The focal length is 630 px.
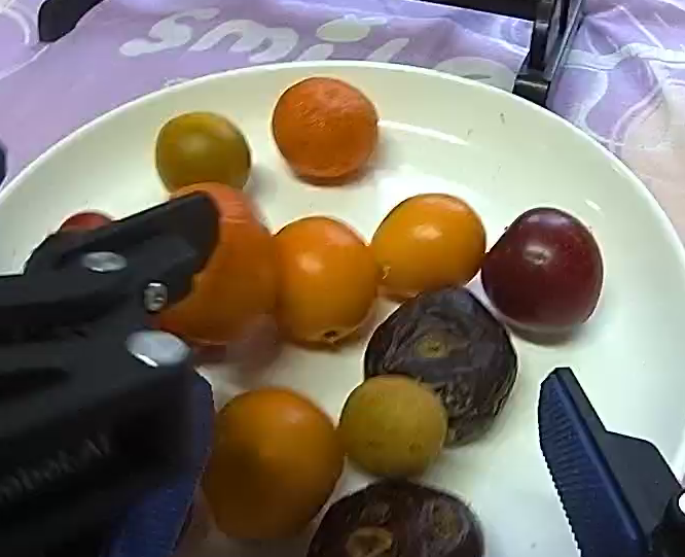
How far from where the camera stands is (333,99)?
0.248 m

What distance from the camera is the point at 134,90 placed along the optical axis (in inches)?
12.69

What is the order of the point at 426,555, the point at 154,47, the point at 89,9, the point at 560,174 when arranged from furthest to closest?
the point at 89,9, the point at 154,47, the point at 560,174, the point at 426,555

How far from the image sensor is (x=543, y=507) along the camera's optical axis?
161 millimetres

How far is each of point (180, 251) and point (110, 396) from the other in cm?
4.7

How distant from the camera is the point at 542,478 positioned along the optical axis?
0.168m

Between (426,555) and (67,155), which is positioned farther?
(67,155)

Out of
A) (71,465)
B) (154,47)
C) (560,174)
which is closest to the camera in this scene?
(71,465)

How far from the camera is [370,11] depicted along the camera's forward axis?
37.0 cm

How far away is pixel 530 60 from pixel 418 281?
0.505 ft

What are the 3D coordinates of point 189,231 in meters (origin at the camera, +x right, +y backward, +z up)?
(-0.031, -0.128, 0.009)

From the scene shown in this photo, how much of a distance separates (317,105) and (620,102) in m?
0.164

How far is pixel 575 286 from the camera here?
183 mm

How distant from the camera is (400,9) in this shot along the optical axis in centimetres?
36.8

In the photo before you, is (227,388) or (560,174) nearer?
(227,388)

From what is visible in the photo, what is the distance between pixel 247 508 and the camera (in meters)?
0.144

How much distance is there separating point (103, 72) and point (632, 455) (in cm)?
34.5

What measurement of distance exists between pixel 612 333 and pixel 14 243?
220mm

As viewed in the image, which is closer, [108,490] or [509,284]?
[108,490]

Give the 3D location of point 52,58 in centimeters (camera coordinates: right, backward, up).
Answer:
(-19.3, -36.9, 14.0)

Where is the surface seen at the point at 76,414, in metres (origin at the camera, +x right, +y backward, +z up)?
(-0.031, -0.068, -0.016)

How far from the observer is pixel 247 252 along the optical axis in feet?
0.587

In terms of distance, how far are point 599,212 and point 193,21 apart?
0.942ft
